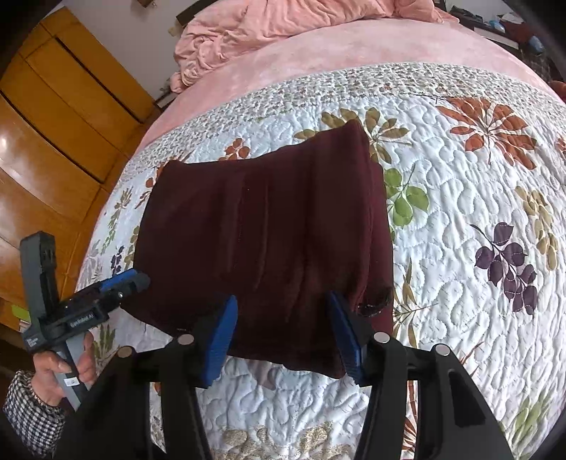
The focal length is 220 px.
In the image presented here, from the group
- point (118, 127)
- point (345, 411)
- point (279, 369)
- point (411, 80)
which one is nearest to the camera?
point (345, 411)

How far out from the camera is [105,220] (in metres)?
0.525

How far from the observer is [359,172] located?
13.9cm

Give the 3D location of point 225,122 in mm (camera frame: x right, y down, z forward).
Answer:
(-122, -252, 398)

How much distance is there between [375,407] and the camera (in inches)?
1.72

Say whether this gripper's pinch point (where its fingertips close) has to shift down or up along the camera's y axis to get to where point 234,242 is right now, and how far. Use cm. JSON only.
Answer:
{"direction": "up", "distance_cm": 3.6}

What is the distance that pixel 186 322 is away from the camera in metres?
0.170

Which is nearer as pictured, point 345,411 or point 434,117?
point 345,411

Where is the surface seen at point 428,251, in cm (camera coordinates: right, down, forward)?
(12.5, 0.9, 15.5)

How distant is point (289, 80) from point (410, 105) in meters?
0.288

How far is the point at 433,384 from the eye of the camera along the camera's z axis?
0.050 metres

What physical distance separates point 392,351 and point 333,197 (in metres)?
0.103

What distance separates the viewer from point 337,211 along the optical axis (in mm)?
135

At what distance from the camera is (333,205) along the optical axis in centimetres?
13.8

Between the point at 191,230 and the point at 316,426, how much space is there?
21.8 centimetres

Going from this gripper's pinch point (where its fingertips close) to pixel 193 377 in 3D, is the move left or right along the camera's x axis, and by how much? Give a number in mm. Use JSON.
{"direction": "left", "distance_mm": 32}

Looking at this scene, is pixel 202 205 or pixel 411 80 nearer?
pixel 202 205

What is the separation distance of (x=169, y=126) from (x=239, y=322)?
0.773 m

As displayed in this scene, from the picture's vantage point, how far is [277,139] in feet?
0.960

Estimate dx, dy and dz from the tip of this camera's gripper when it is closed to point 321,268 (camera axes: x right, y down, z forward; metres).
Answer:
(0.022, -0.020, 0.001)

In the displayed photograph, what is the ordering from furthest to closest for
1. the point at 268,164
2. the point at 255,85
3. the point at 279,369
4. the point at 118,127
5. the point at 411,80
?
the point at 118,127
the point at 255,85
the point at 411,80
the point at 268,164
the point at 279,369

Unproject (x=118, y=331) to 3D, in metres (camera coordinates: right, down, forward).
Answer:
(-0.294, 0.162, 0.280)

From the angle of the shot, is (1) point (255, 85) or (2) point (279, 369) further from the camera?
(1) point (255, 85)

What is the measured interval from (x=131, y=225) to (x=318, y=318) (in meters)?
0.454

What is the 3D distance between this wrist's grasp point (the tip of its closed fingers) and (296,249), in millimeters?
35

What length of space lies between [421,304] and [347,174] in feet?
0.381

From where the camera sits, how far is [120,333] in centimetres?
27.5
